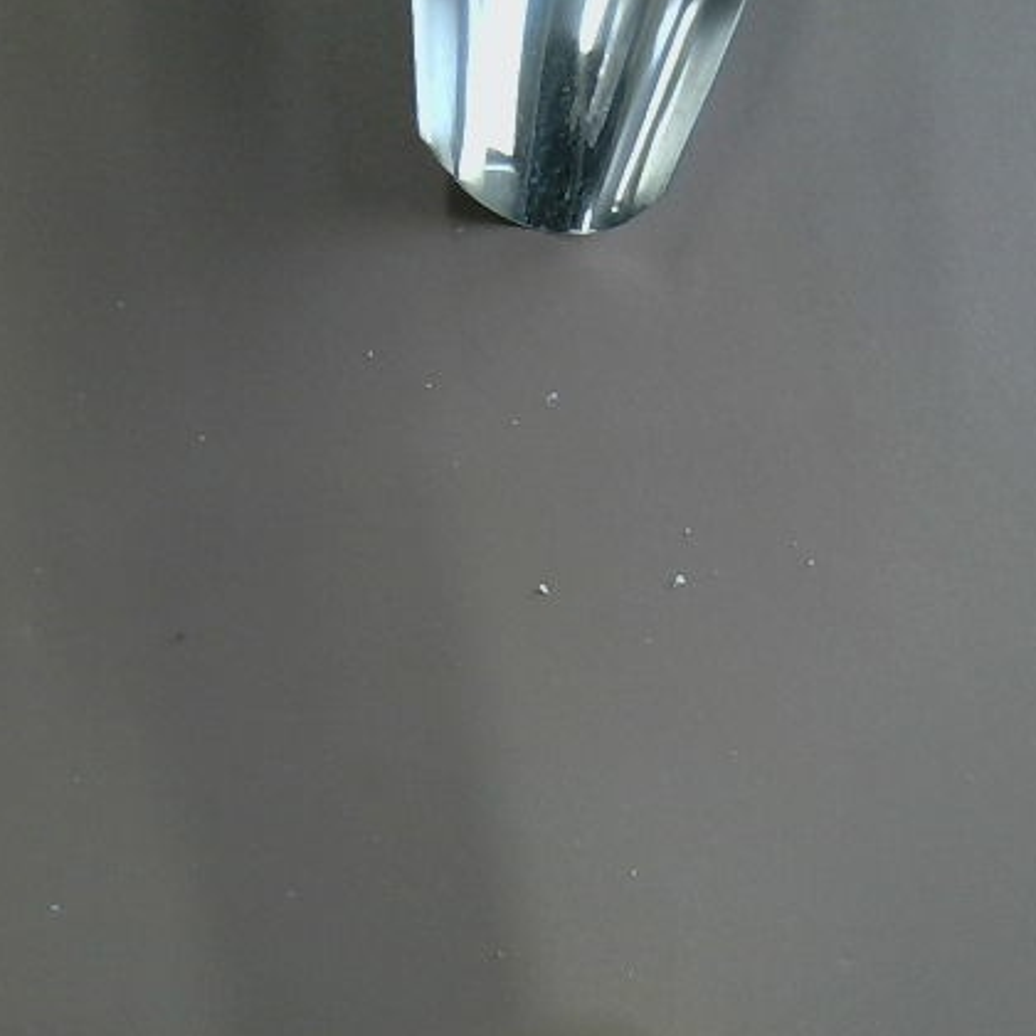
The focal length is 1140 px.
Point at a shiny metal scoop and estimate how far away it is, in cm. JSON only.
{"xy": [573, 82], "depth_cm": 30.3}
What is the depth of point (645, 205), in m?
0.316
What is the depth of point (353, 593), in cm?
33.0
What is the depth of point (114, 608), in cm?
32.9
